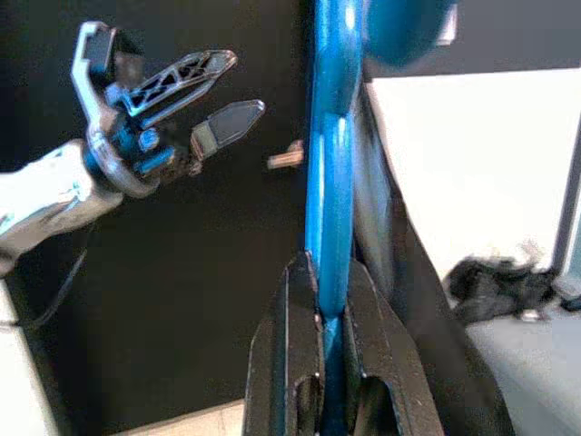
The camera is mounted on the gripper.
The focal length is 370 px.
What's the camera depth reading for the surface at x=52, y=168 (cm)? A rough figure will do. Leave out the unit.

29

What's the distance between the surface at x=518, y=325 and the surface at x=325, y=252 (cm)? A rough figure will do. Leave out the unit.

114

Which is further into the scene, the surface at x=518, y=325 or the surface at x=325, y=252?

surface at x=518, y=325

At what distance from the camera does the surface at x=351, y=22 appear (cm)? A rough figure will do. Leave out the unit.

7

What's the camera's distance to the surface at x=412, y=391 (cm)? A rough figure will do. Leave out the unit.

6

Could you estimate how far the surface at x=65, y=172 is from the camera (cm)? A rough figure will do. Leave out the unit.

28

